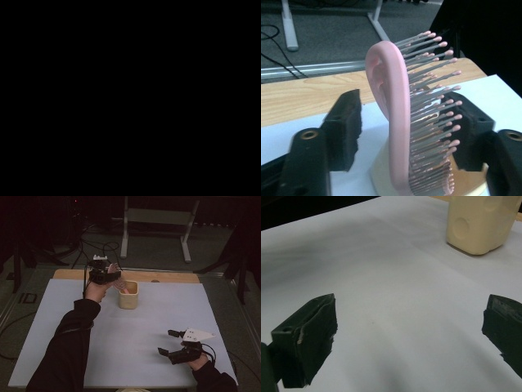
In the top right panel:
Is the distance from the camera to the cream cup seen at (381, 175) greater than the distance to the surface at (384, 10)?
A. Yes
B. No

B

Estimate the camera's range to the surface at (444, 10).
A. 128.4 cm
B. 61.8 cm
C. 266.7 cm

A

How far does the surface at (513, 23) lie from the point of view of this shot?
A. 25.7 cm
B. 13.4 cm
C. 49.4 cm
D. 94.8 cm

D

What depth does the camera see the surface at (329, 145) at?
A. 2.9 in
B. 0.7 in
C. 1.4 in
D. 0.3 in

A

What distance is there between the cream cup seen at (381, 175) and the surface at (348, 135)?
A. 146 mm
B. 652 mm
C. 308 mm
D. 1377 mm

A

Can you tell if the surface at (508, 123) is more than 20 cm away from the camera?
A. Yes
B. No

A

